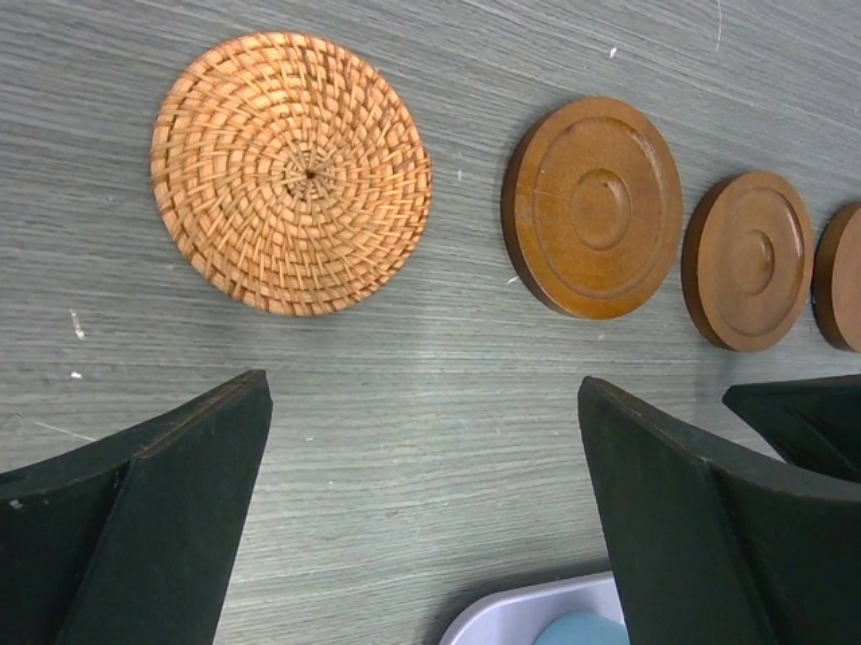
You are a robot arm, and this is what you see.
How far across, left or right, is the wooden coaster seen at (593, 187) from the jaws? I need it in m.

0.083m right.

How far in front of the end effector tip, along its axis, is the wooden coaster seen at (593, 187)? I need it in m.

0.137m.

